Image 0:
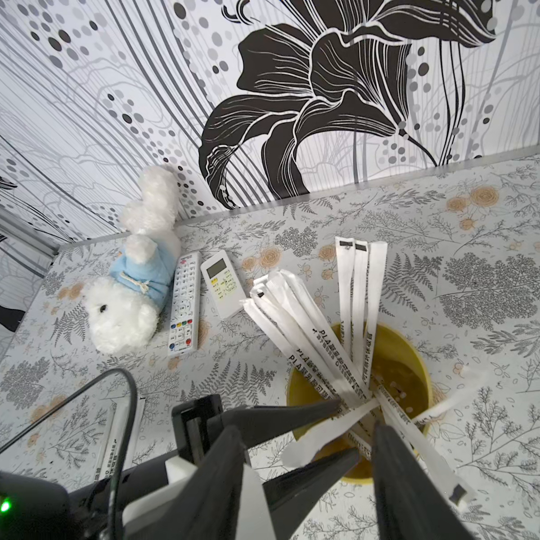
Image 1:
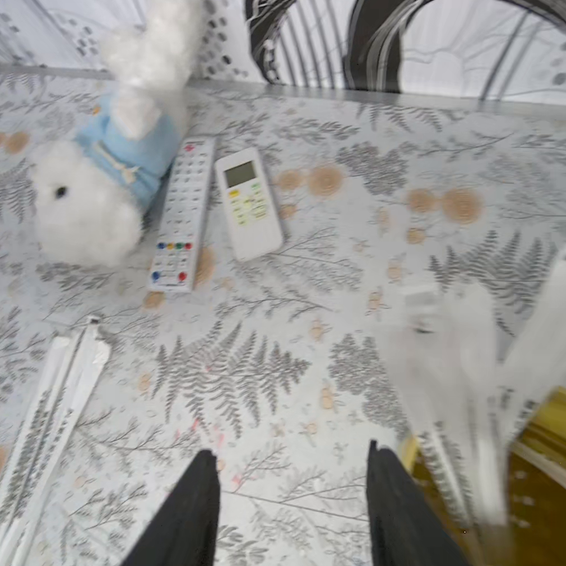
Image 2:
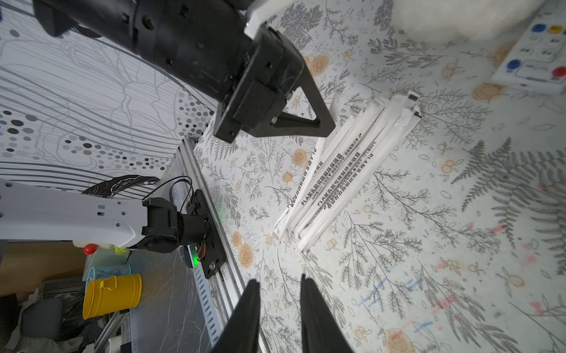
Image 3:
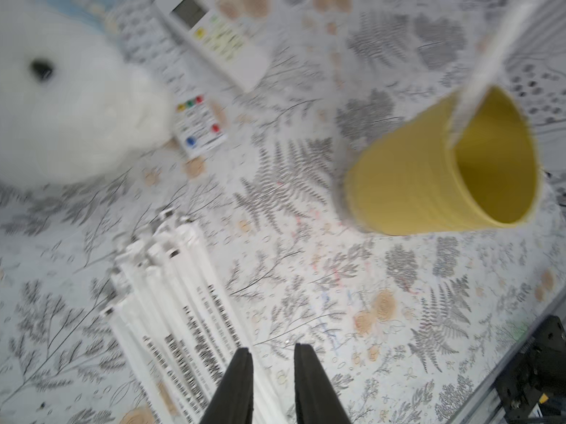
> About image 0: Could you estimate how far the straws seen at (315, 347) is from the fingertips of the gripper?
The gap between the jaw tips and the straws seen at (315, 347) is about 0.164 m.
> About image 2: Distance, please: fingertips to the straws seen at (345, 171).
The distance separating the straws seen at (345, 171) from the fingertips is 0.210 m.
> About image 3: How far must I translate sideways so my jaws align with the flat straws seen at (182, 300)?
The off-center distance of the flat straws seen at (182, 300) from the gripper centerline is 0.085 m to the left.
